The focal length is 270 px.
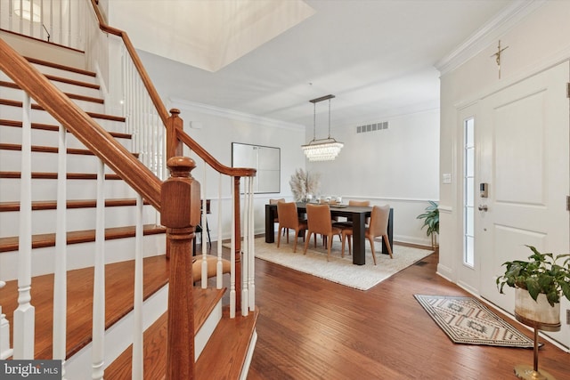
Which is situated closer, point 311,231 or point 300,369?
point 300,369

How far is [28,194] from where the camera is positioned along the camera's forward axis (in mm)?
676

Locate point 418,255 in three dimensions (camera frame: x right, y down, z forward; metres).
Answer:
(2.17, 1.08, 4.48)

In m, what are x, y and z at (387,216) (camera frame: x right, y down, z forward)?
(1.59, 0.41, 4.23)

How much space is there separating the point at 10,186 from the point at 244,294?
1.70 metres

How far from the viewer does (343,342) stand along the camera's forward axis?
6.72ft

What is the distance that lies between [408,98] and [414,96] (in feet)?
0.39

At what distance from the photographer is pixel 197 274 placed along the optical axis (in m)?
2.29

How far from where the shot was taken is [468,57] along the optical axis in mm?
3062

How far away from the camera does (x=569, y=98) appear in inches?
77.4

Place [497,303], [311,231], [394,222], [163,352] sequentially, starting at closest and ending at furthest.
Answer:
[163,352], [497,303], [311,231], [394,222]

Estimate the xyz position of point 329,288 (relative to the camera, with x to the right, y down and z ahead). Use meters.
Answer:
(0.49, 1.11, 3.08)

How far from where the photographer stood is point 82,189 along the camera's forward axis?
6.81ft

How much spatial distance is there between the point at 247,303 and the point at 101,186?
59.2 inches

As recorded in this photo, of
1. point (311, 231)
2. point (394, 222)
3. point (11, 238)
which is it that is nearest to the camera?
point (11, 238)

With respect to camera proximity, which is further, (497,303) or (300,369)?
(497,303)

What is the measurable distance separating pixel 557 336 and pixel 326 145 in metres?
3.73

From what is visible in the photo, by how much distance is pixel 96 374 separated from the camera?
0.67m

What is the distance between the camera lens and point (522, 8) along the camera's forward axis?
2.31m

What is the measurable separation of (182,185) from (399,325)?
233cm

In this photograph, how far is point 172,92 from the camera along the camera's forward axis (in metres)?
4.70

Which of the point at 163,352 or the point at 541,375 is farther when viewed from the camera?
the point at 541,375

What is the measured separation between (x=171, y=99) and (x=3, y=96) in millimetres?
2841
